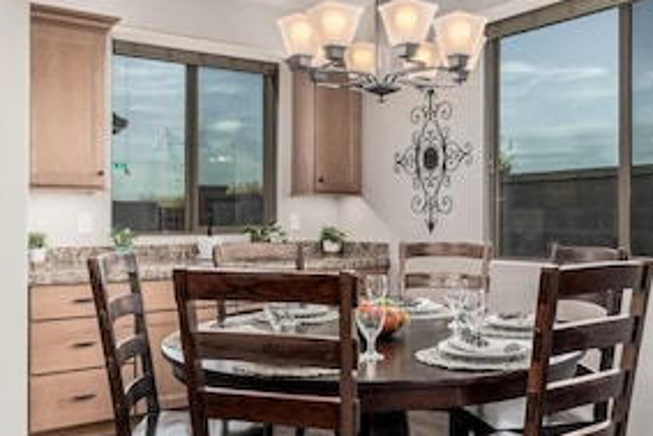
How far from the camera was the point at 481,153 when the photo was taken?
4290 mm

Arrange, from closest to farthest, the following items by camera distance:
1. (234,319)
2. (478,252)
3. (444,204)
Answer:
(234,319) → (478,252) → (444,204)

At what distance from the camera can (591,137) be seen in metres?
3.72

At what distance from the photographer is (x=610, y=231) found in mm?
3604

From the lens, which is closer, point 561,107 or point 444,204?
point 561,107

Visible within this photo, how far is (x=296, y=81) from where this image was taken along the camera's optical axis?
5.22 meters

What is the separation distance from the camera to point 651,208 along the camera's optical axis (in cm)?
339

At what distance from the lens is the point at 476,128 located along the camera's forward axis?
433cm

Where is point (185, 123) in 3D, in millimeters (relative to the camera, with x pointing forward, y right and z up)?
(4968, -975, 668)

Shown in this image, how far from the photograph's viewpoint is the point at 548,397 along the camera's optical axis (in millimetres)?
1669

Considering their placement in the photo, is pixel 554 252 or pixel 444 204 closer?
pixel 554 252

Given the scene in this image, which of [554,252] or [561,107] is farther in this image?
[561,107]

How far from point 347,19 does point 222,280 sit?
4.61 feet

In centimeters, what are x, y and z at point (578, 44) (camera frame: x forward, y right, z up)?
(379, 142, 97)

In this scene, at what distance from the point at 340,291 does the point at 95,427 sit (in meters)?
2.91

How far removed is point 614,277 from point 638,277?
12 cm

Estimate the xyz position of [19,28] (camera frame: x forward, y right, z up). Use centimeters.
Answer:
(352, -149, 93)

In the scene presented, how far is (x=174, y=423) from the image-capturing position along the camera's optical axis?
2.43m

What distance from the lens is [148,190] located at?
15.8 ft

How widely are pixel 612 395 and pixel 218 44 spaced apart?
3900 mm

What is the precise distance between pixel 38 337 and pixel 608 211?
9.99ft

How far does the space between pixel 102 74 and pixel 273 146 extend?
147 cm

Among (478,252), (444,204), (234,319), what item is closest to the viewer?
(234,319)
